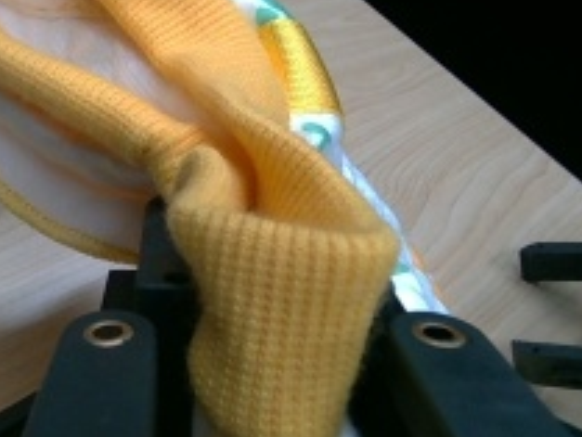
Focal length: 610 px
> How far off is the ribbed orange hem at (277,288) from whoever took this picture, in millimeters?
71mm
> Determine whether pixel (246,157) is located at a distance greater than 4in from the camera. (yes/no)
No
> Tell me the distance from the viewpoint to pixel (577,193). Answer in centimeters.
46.7cm
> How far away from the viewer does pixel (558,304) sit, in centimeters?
38.1cm
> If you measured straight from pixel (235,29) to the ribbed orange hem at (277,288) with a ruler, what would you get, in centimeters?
5.4cm
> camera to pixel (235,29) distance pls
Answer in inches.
4.1in
